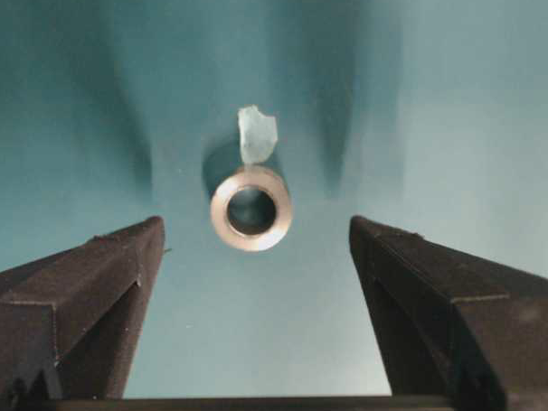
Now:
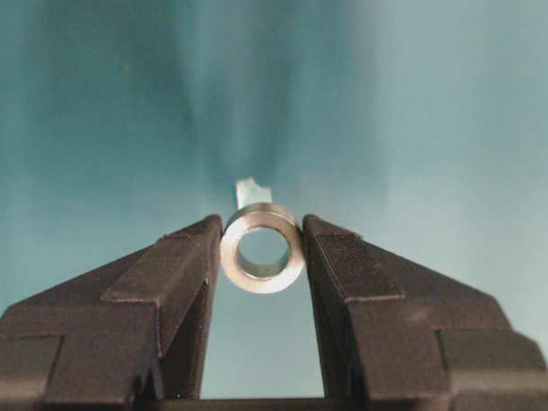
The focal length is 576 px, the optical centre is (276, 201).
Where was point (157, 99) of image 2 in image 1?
[149, 20]
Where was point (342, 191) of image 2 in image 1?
[355, 127]
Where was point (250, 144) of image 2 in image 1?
[254, 73]
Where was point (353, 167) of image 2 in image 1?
[368, 100]
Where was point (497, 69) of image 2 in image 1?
out of view
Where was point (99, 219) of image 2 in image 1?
[88, 155]
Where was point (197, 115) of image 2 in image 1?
[194, 38]
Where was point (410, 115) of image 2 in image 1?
[434, 41]
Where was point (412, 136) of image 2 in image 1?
[436, 66]
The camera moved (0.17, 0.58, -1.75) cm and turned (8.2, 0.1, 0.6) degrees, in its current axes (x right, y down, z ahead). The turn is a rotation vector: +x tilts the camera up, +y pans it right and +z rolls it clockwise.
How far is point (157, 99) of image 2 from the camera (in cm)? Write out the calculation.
Match in image 1: (149, 20)
Lens distortion: small
Corrected for the turn = (149, 20) rotated by (-8.2, -0.1, -0.6) degrees = (151, 108)
Parallax in y = 108 - 99 = 9 px, too small to triangulate
Depth by eye: about 19.3 cm
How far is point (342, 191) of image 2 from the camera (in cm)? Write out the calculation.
Match in image 1: (355, 127)
Lens distortion: small
Corrected for the turn = (355, 127) rotated by (-8.2, -0.1, -0.6) degrees = (353, 209)
Parallax in y = 209 - 191 = 18 px
Pixels from centre = 209 - 201 = 8 px
Depth = (focal length * move down - pixels from centre * move ahead) / parallax = (576 * 0.58 - 8 * (-1.75)) / 18 = (334.08 - (-14)) / 18 = 348.08 / 18 = 19.3 cm
